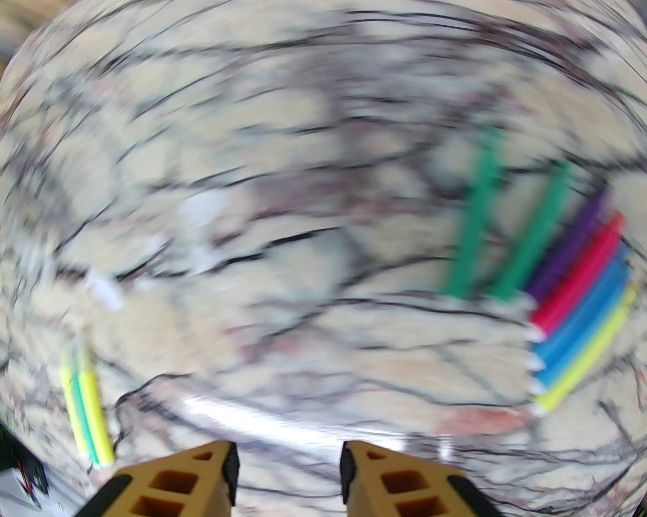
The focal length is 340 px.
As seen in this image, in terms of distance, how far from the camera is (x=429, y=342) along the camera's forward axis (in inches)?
7.37

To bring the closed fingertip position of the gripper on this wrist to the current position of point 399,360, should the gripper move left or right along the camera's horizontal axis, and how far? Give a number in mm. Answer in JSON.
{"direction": "right", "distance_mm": 63}

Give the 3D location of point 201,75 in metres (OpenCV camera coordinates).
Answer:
(-0.074, -0.153, 0.241)

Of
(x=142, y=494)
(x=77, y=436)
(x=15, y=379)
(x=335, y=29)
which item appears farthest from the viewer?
(x=15, y=379)

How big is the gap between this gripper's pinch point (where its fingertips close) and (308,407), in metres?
0.123

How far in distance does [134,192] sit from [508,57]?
316mm

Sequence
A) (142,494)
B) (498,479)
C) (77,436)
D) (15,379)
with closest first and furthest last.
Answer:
1. (142,494)
2. (498,479)
3. (77,436)
4. (15,379)

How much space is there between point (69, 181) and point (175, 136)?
137 mm

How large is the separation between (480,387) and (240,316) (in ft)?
0.537

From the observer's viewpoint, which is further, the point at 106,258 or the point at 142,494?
the point at 106,258

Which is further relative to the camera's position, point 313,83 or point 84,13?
point 84,13

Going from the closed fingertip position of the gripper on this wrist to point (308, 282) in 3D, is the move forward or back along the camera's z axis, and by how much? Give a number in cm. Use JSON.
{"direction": "forward", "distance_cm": 11.9}

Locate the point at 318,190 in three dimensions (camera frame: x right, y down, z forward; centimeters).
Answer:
(1.7, -4.4, 21.0)

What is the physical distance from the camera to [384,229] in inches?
7.81

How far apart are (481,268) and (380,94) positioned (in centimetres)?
13.1

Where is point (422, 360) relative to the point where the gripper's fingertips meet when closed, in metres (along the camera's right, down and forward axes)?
(0.077, 0.011, 0.098)

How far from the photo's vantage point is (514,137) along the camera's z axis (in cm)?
17.6

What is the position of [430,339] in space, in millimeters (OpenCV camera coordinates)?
(83, 46, 187)

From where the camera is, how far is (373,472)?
66 mm

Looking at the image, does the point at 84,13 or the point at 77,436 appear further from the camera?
the point at 84,13

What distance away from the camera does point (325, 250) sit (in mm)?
207

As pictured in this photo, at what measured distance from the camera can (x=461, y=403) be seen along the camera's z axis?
7.03 inches

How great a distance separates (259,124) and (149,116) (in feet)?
0.349

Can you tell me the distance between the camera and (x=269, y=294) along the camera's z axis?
0.215m

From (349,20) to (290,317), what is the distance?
0.228m

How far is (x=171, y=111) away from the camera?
0.807ft

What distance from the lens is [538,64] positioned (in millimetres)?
168
